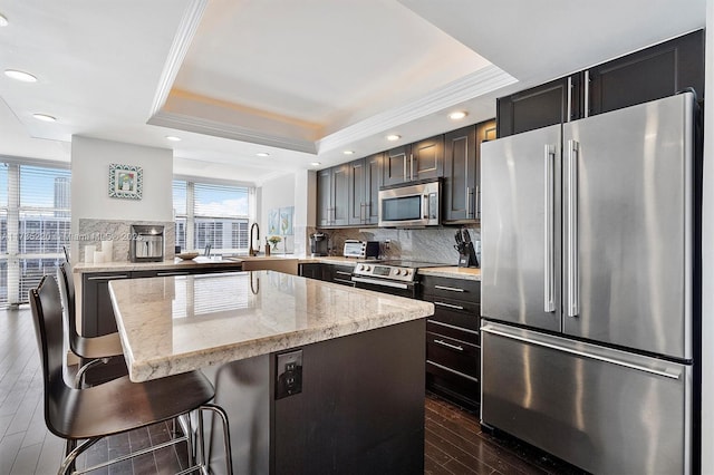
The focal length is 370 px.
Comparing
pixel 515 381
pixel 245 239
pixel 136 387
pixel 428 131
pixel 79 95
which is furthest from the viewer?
pixel 245 239

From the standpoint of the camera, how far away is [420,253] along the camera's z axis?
4.04 meters

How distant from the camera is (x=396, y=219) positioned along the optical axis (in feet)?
12.3

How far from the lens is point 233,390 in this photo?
1331 mm

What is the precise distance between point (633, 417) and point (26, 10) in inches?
128

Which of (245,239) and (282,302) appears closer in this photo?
(282,302)

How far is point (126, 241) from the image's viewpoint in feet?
13.0

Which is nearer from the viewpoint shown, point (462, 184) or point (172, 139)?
point (462, 184)

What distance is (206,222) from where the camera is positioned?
7121 millimetres

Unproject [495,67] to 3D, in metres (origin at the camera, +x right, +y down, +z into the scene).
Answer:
(0.87, -1.07, 2.31)

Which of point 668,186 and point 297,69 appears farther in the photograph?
point 297,69

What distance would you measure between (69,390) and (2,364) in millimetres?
3054

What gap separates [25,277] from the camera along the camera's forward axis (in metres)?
5.66

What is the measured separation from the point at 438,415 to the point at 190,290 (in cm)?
185

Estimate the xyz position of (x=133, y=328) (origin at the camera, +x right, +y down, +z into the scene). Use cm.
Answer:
(-66, 27, 108)

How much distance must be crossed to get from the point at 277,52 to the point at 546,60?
1709 mm

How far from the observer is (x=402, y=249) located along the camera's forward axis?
426 centimetres

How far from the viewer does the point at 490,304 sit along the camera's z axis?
2.27 metres

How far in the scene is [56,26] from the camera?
174 cm

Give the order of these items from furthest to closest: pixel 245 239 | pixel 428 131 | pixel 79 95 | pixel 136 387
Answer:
pixel 245 239, pixel 428 131, pixel 79 95, pixel 136 387

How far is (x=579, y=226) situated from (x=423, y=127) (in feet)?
5.51

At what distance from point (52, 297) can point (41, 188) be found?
5723 millimetres

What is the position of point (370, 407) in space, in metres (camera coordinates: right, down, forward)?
(0.05, 0.59, 1.27)
